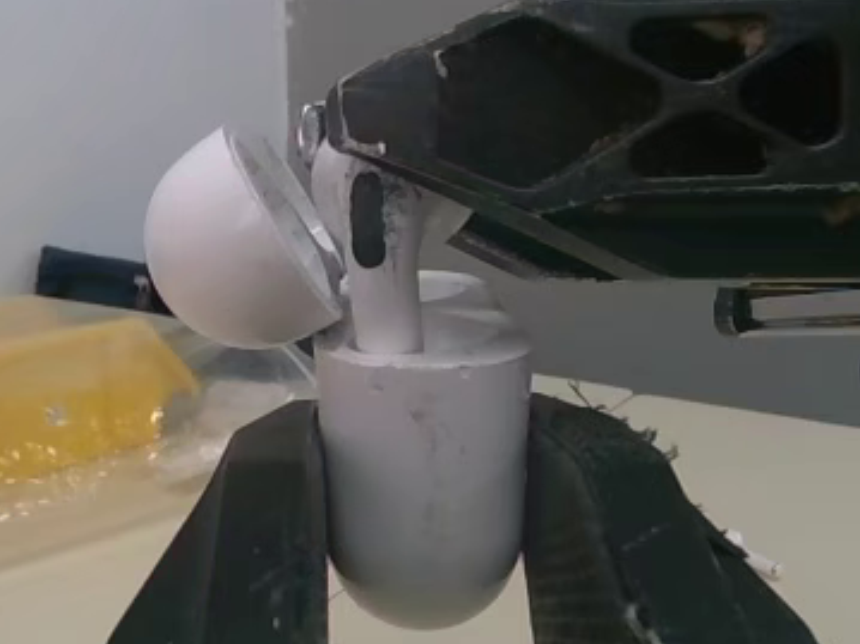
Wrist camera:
If the photo were rotated a quarter turn clockwise, would the lid end up nearer the top or bottom? Answer: Top.
The lid never gets reached by a sideways scan starting at the image centre if the scan goes which way, right or left? Answer: Right.
